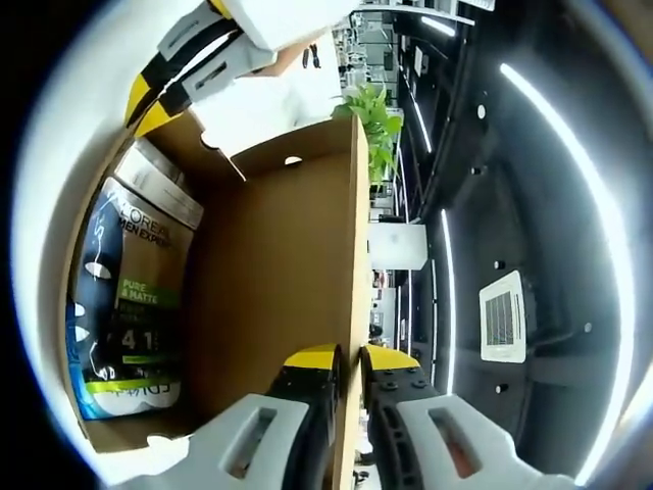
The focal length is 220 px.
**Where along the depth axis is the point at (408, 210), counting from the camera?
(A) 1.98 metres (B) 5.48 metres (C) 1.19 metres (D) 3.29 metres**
B

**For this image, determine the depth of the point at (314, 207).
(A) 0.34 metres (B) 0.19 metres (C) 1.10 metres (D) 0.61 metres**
B

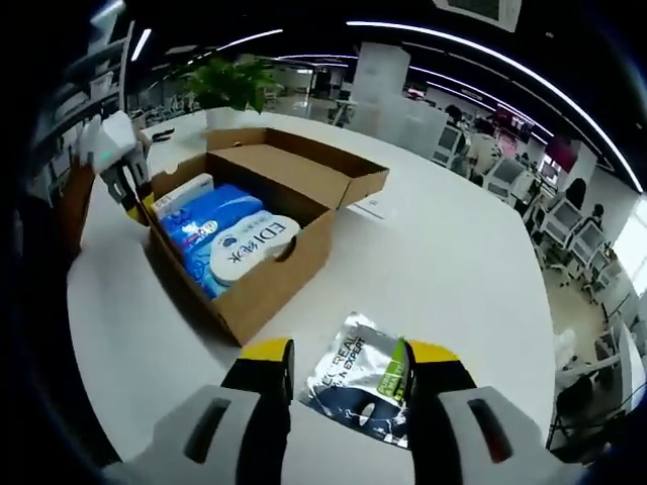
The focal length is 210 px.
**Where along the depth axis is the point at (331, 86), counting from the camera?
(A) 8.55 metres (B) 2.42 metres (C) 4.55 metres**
C

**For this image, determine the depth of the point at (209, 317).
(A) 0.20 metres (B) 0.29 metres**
A

